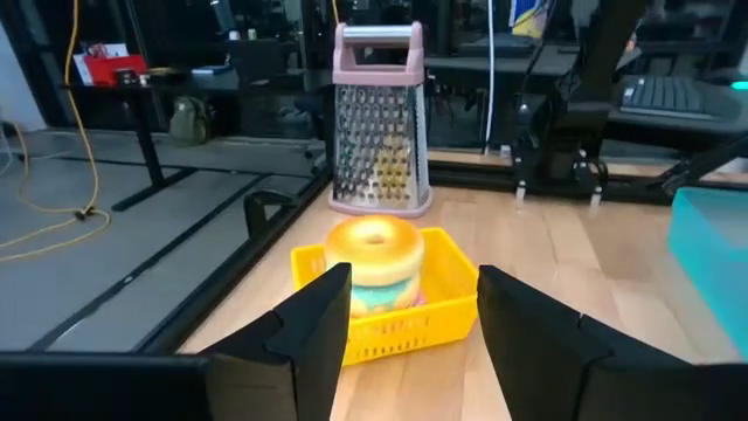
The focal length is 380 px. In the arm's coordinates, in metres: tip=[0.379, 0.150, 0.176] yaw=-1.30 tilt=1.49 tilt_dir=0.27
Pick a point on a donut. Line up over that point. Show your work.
Donut: pixel (375, 241)
Where the gripper would land: below the image
Error right in the image: about -0.014 m
Error up in the image: about 0.178 m
Image right, in the arm's axes = (cos(yaw), sin(yaw)) = (cos(-1.30), sin(-1.30)) = (0.267, -0.964)
Image up, in the arm's axes = (-sin(yaw), cos(yaw)) = (0.964, 0.267)
Move = error right * image right + error up * image up = -0.014 * (0.267, -0.964) + 0.178 * (0.964, 0.267) = (0.168, 0.061) m
Goal = tip + move = (0.379, 0.150) + (0.168, 0.061) = (0.547, 0.211) m
Distance to move = sqrt(0.168^2 + 0.061^2) = 0.179 m
Already lined up (within 0.02 m)? 0.179 >= 0.02, so no
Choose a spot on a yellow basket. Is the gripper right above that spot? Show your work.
Yellow basket: pixel (395, 332)
Where the gripper would land: below the image
Error right in the image: about 0.001 m
Error up in the image: about 0.138 m
Image right, in the arm's axes = (cos(yaw), sin(yaw)) = (cos(-1.30), sin(-1.30)) = (0.267, -0.964)
Image up, in the arm's axes = (-sin(yaw), cos(yaw)) = (0.964, 0.267)
Move = error right * image right + error up * image up = 0.001 * (0.267, -0.964) + 0.138 * (0.964, 0.267) = (0.133, 0.036) m
Goal = tip + move = (0.379, 0.150) + (0.133, 0.036) = (0.512, 0.186) m
Distance to move = sqrt(0.133^2 + 0.036^2) = 0.138 m
Lined up (within 0.02 m)? 0.138 >= 0.02, so no
